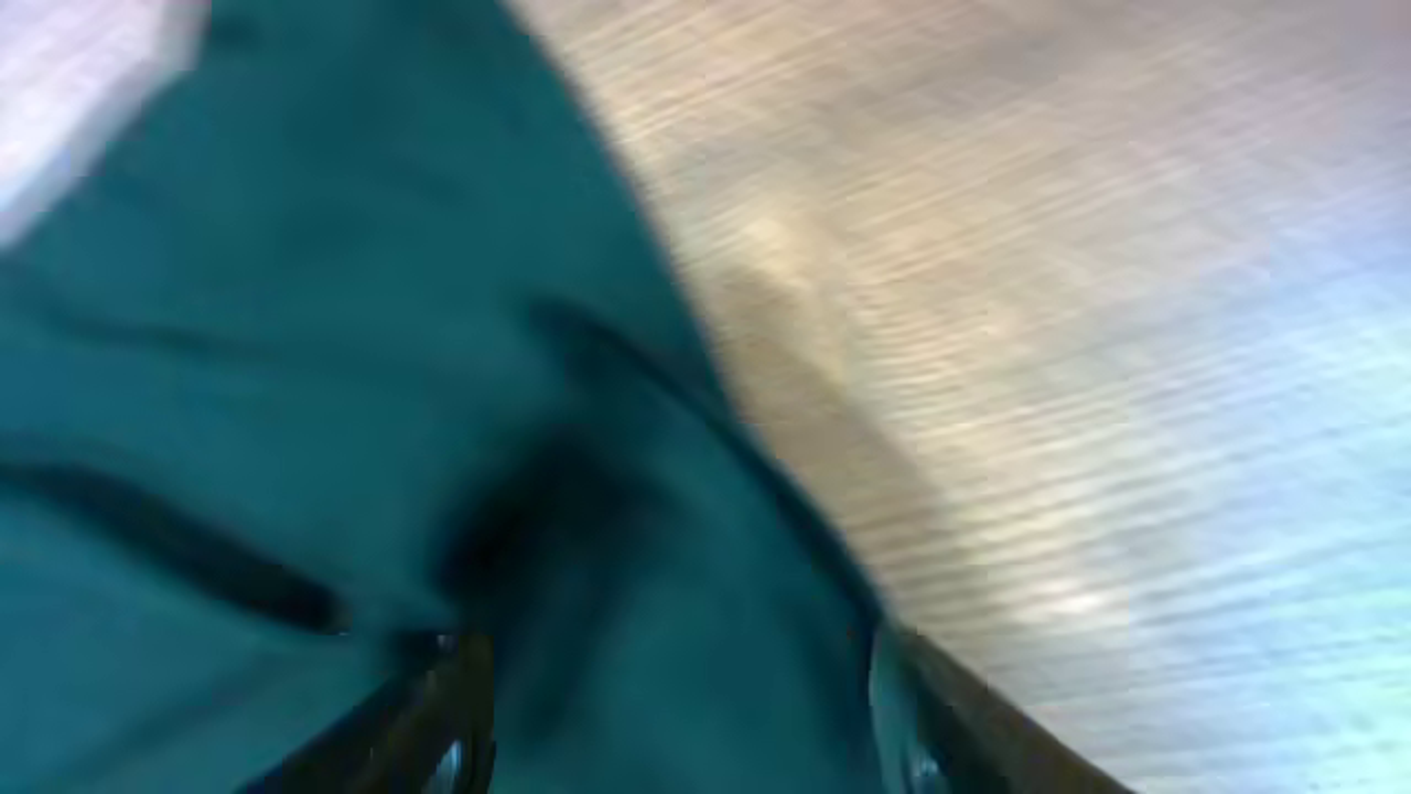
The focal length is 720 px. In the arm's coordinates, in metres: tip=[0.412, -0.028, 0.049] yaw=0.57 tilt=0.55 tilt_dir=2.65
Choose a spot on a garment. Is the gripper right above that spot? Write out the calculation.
Garment: pixel (356, 362)
Spot straight below the gripper: (783, 568)
Error right in the image: about -0.119 m
Error up in the image: about 0.048 m
Image right, in the arm's axes = (cos(yaw), sin(yaw)) = (cos(0.57), sin(0.57)) = (0.842, 0.540)
Image up, in the arm's axes = (-sin(yaw), cos(yaw)) = (-0.540, 0.842)
Move = error right * image right + error up * image up = -0.119 * (0.842, 0.540) + 0.048 * (-0.540, 0.842) = (-0.126, -0.024) m
Target = tip + move = (0.412, -0.028) + (-0.126, -0.024) = (0.286, -0.052) m
Length of the move = sqrt((-0.126)^2 + (-0.024)^2) = 0.128 m
Lined up (within 0.02 m)? 0.128 >= 0.02, so no
